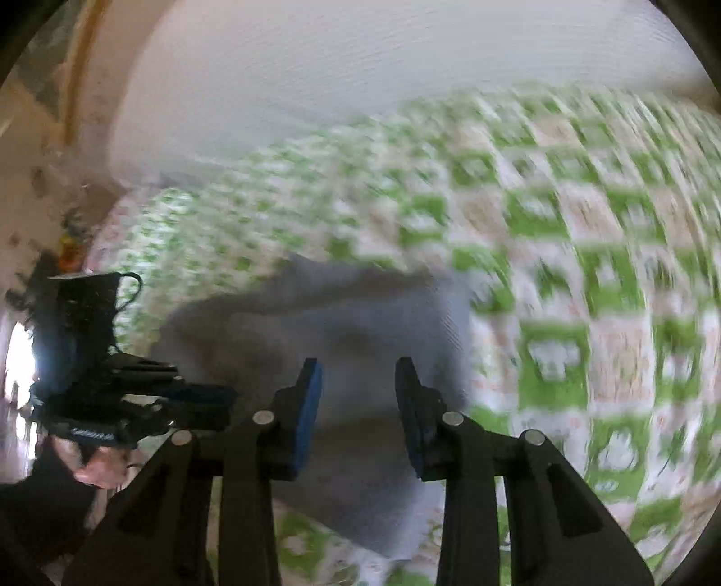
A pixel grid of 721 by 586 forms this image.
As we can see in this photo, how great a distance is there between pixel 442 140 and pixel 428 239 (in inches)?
4.96

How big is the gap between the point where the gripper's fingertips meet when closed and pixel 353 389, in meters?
0.040

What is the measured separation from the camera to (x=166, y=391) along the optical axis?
15.9 centimetres

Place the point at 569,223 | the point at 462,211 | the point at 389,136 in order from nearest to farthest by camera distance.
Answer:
the point at 569,223, the point at 462,211, the point at 389,136

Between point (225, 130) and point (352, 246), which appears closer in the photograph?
point (352, 246)

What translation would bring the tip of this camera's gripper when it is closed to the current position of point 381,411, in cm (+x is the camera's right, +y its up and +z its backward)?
(1.2, -3.0, -2.2)

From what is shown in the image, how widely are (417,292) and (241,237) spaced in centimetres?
29.6

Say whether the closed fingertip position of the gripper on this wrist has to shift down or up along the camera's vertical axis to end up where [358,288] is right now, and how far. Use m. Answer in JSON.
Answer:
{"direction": "up", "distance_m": 0.042}

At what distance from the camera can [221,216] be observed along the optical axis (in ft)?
1.442

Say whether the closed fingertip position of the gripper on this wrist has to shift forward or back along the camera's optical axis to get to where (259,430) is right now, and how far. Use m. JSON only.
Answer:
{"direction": "back", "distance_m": 0.055}

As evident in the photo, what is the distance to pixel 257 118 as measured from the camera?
0.372m

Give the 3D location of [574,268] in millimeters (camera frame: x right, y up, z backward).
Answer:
(120, 16, -120)

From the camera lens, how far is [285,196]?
34.5 centimetres

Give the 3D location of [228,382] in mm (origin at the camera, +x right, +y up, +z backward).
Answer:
(-107, -70, -201)

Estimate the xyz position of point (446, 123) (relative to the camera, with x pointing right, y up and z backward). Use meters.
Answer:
(0.093, 0.186, -0.244)

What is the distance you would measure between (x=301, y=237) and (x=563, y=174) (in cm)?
25.2

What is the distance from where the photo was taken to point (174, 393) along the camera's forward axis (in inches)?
6.37

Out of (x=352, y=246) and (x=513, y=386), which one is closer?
(x=513, y=386)

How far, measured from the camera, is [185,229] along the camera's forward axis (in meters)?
0.549

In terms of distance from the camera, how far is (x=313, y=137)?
39.1 centimetres

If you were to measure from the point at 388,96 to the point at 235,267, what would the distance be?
0.306 m

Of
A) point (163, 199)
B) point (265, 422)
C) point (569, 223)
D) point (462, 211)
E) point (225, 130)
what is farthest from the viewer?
point (163, 199)

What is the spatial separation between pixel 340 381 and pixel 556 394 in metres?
0.127

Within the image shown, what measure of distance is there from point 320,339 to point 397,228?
10.1 cm

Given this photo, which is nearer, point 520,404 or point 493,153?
point 520,404

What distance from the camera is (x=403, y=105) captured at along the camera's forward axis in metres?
0.307

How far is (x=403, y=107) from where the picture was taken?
311 millimetres
